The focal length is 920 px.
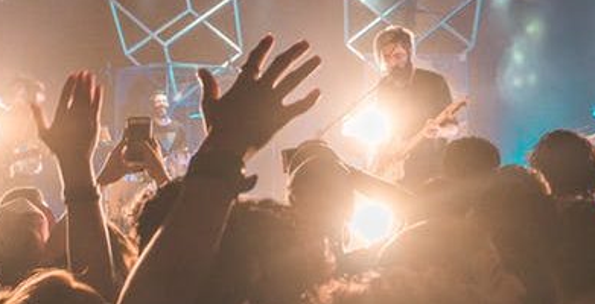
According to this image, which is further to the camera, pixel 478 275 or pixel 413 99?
pixel 413 99

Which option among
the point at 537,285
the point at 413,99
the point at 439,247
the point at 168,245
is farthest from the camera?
the point at 413,99

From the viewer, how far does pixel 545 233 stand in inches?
103

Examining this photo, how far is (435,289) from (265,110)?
420 millimetres

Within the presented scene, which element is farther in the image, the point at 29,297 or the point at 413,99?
the point at 413,99

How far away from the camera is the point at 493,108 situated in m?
16.0

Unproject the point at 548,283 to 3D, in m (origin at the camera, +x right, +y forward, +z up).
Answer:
(0.73, 2.62, -0.39)

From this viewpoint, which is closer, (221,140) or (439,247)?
(221,140)

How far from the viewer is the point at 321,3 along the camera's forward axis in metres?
16.6

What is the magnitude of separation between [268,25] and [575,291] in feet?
48.0

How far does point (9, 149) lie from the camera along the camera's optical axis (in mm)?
11420

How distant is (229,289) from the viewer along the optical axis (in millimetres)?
2083

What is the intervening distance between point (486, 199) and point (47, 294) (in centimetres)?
129

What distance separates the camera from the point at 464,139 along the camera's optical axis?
11.9 ft

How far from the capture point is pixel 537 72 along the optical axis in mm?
15913

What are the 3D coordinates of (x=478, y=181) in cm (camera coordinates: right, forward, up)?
(63, 315, -10)

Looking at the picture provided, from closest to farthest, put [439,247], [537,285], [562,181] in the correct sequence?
[439,247], [537,285], [562,181]

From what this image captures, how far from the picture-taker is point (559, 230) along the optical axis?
2613 millimetres

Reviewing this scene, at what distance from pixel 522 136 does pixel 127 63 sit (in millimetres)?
7257

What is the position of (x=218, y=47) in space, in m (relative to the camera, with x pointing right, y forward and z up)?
(-1.36, 16.54, 1.84)

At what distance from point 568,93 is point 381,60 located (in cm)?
1073

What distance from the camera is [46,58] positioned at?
1708 cm

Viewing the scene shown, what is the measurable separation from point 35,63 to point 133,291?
52.7 ft
